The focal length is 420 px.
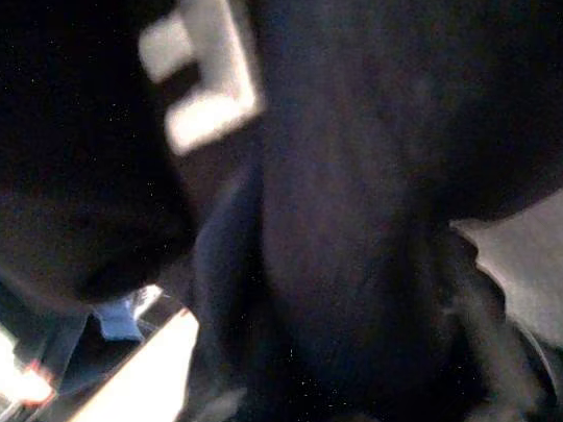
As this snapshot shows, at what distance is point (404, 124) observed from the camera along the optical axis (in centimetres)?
7.6

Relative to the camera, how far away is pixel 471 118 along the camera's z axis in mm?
78

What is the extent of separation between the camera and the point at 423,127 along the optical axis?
0.075 meters

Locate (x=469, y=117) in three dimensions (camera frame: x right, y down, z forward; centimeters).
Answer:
(3.5, -1.8, 7.7)

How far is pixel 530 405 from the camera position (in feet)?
0.231

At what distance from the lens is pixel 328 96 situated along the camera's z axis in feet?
0.254

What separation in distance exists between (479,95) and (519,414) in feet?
0.194

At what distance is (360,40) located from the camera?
84mm

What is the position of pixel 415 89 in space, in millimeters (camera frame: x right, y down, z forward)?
(24, -22, 76)

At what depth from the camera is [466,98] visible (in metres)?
0.076

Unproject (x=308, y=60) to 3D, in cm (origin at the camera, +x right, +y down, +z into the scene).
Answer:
(0.5, -2.8, 7.7)

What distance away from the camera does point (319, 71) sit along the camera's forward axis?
0.077m

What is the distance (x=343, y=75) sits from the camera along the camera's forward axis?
0.078 metres
